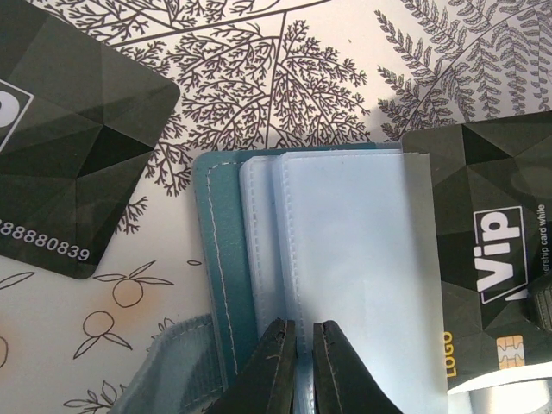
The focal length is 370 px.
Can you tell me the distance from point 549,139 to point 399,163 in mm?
46

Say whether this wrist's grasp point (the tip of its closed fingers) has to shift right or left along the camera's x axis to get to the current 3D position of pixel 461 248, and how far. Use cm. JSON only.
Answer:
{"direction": "right", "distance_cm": 5.0}

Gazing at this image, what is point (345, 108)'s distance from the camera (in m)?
0.12

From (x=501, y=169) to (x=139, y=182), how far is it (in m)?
0.10

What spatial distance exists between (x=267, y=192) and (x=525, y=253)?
84mm

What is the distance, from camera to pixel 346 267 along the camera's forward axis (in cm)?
10.3

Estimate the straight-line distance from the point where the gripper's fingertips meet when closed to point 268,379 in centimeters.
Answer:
3.3

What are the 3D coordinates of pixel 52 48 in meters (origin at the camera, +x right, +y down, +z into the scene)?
(-0.052, -0.037, 0.089)

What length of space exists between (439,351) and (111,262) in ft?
0.32

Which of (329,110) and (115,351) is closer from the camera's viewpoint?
(115,351)

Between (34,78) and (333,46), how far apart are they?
0.08m

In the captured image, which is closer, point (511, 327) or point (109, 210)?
point (109, 210)

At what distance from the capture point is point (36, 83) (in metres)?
0.09

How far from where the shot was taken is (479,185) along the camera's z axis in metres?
0.11

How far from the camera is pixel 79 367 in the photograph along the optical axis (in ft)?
0.28

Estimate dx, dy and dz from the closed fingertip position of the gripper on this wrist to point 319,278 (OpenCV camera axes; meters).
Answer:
(0.004, -0.015, 0.004)

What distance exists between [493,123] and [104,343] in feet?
0.40

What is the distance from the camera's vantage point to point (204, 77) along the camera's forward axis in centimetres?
10.3

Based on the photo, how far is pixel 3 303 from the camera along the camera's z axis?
0.268ft

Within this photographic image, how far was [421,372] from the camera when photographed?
111 millimetres

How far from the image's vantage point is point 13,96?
85 mm

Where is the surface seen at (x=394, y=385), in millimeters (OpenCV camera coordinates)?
(35, 52, 107)

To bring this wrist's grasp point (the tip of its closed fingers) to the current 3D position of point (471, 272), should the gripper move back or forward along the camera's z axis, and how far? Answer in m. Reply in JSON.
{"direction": "forward", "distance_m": 0.018}

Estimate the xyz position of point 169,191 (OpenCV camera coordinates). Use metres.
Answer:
(-0.027, -0.004, 0.097)
